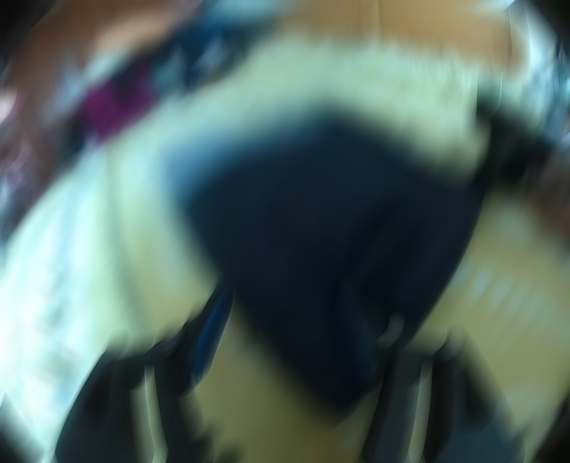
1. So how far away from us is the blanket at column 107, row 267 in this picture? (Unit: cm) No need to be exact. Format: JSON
{"result_cm": 20}
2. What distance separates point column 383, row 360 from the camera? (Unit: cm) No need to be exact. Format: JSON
{"result_cm": 6}
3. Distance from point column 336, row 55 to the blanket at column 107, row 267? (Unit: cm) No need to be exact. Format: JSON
{"result_cm": 95}
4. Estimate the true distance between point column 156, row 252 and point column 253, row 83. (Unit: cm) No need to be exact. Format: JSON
{"result_cm": 80}
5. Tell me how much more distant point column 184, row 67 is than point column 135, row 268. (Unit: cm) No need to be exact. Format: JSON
{"result_cm": 71}
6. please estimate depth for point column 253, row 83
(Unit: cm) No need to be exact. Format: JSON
{"result_cm": 70}
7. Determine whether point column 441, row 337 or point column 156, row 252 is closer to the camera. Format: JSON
{"result": "point column 441, row 337"}
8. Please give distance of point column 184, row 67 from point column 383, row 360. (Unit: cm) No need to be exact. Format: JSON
{"result_cm": 148}
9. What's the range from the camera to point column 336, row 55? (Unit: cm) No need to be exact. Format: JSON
{"result_cm": 61}
